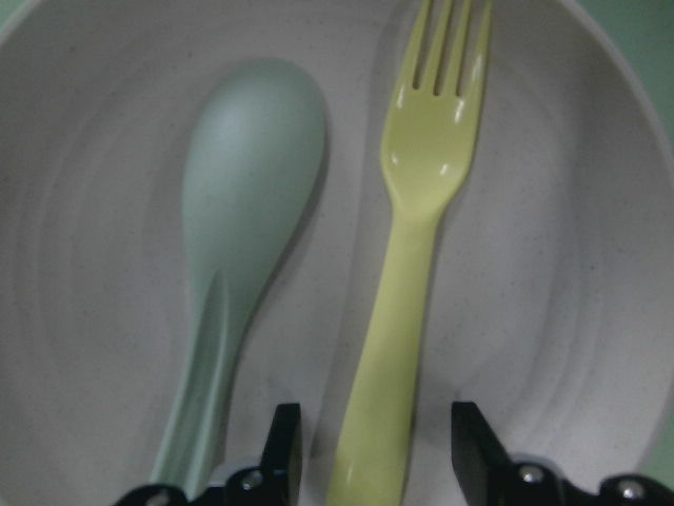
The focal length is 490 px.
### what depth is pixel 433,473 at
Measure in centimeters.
15.7 cm.

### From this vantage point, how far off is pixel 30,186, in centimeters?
The depth is 14.1 cm.

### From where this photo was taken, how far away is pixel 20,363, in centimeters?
Around 14.3 cm.

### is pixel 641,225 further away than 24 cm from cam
No.

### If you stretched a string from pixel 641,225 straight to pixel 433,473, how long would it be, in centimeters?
I get 9.7 cm.

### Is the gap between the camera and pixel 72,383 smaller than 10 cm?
No.

